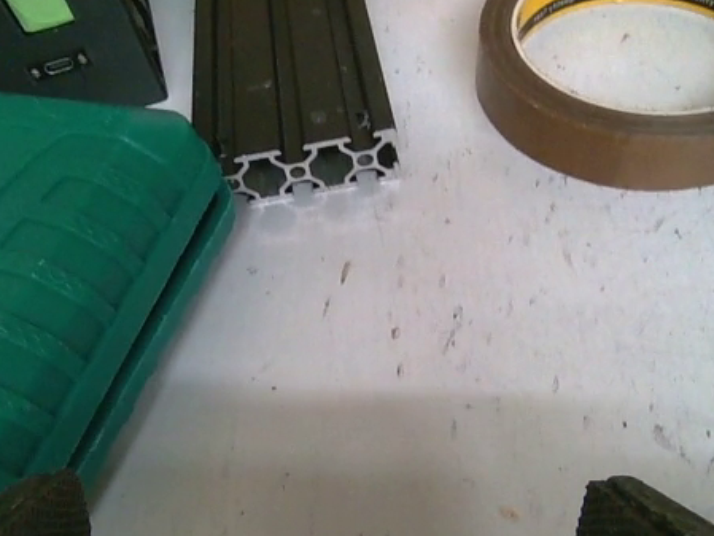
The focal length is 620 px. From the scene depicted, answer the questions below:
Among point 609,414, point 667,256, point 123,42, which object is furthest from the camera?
point 123,42

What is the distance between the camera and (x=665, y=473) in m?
0.132

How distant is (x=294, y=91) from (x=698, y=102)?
4.83 inches

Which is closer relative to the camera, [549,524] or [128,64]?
[549,524]

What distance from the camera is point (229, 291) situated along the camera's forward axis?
171 millimetres

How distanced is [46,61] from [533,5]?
0.526ft

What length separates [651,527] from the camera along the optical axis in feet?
0.264

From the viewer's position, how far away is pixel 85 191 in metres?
0.133

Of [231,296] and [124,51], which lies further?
[124,51]

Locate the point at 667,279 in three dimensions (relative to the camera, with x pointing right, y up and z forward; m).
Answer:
(0.078, -0.003, 0.159)

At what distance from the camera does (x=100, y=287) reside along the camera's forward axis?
0.421 ft

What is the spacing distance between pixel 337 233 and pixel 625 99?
0.329 feet

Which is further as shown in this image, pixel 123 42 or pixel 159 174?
pixel 123 42

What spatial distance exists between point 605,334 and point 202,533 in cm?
10.5

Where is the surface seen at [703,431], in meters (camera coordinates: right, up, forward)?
(0.076, -0.036, 0.136)

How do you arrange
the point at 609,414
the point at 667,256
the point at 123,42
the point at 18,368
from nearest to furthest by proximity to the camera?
the point at 18,368 → the point at 609,414 → the point at 667,256 → the point at 123,42

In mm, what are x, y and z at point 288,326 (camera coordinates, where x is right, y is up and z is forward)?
(-18, -16, 163)

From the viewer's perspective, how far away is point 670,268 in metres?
0.161

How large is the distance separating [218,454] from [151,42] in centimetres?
15.9

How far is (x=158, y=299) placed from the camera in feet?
0.481

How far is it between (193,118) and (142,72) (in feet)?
0.130

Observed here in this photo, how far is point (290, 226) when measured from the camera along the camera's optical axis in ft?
0.598

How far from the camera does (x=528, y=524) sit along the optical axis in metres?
0.129
